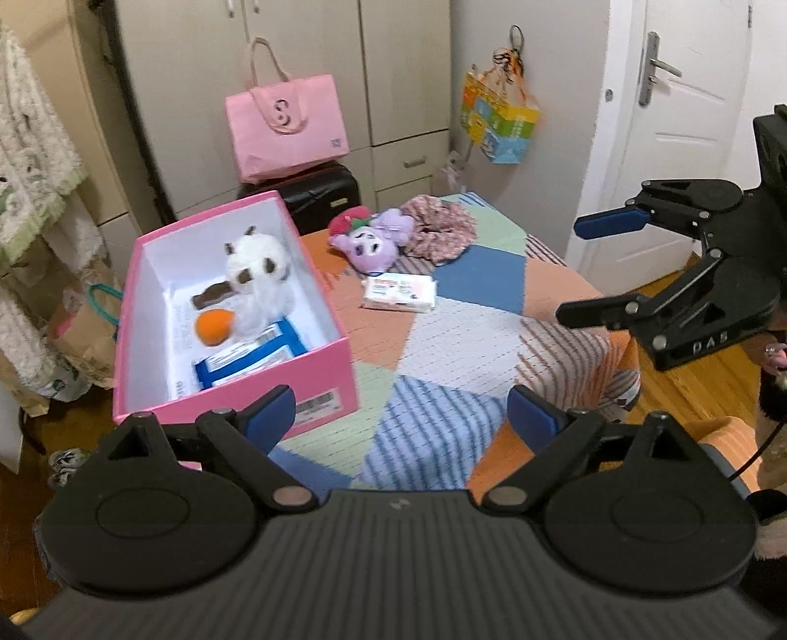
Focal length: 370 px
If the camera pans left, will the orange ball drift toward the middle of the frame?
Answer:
Yes
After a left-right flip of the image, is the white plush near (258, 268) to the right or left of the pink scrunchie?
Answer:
Right
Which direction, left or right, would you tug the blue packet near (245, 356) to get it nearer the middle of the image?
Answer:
Right
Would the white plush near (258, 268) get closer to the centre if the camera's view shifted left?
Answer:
Yes
